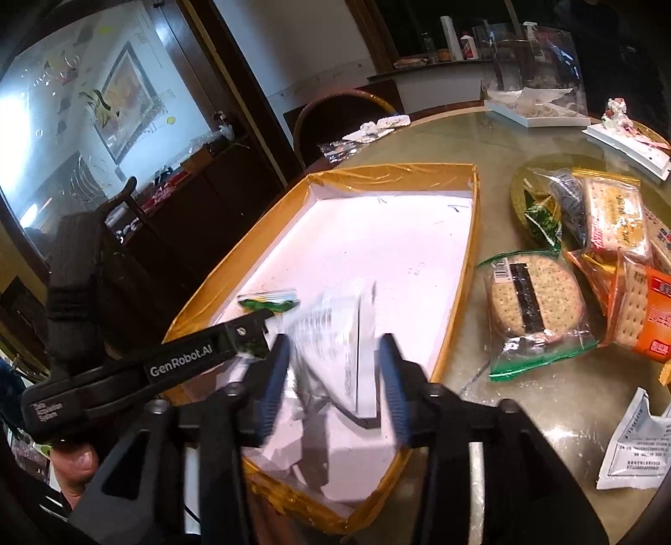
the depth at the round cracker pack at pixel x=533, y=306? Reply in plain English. The distance between the lens and the round cracker pack at pixel x=533, y=306 is 5.1 in.
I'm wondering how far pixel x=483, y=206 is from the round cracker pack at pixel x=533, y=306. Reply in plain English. A string stretched from the round cracker pack at pixel x=533, y=306 to pixel x=483, y=206 would measure 7.4 in.
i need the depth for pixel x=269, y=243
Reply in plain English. The distance from the camera to pixel x=269, y=243 comes out to 12.1 in.
